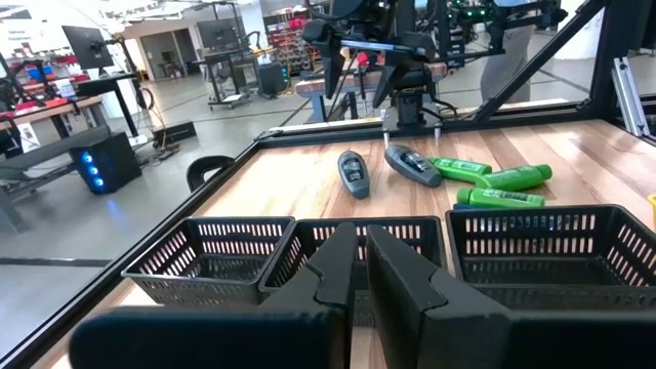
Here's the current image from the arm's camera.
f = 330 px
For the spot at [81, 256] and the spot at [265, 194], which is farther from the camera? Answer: spot at [81, 256]
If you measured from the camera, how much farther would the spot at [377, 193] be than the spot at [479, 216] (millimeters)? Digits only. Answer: 193
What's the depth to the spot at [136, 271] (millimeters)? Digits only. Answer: 353
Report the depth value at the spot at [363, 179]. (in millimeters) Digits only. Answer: 527
